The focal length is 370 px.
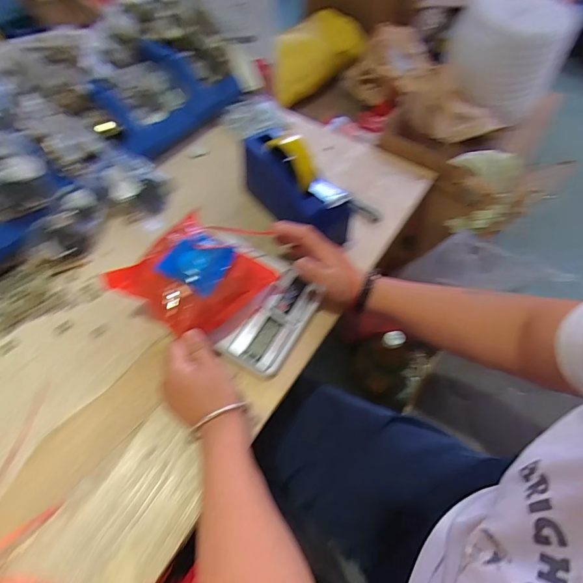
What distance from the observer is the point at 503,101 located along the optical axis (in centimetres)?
115.3

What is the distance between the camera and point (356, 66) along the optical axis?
121.2 cm

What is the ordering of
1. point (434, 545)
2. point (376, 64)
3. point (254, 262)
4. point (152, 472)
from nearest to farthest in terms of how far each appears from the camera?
point (434, 545) < point (152, 472) < point (254, 262) < point (376, 64)

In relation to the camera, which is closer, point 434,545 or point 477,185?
point 434,545

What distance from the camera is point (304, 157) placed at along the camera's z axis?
20.12 inches

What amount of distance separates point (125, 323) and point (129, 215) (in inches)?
7.36

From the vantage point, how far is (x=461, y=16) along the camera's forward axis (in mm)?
1309

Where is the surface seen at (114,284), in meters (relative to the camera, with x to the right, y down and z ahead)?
(-0.209, -0.009, 0.438)

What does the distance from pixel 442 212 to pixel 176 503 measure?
0.640 m

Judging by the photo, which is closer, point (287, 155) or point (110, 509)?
point (110, 509)

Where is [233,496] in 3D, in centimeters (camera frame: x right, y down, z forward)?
(-4.9, 17.2, 30.9)

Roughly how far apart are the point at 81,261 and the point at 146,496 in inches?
13.36

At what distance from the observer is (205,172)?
652 millimetres

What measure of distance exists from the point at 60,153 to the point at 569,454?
66.6cm

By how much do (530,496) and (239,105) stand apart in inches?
29.06

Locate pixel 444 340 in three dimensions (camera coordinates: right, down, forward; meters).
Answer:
(0.179, 0.057, 0.433)

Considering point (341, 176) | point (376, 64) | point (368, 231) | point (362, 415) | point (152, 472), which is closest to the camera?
point (152, 472)

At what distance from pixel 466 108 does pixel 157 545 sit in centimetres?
122.3

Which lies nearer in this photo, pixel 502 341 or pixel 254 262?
pixel 502 341

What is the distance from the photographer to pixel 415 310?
447 mm

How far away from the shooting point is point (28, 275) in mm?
517

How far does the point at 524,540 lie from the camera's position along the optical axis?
238 mm

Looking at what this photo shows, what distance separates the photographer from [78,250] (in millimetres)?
541
